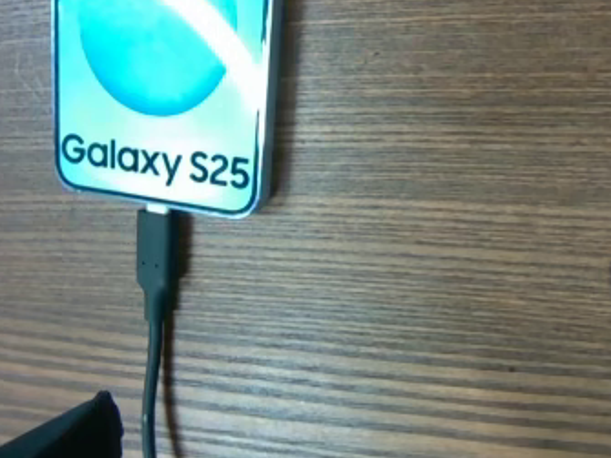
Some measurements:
the spot at 559,126 depth (from camera): 14.1 cm
the spot at 26,192 depth (from camera): 20.9 cm
the spot at 64,46 depth (from camera): 18.4 cm
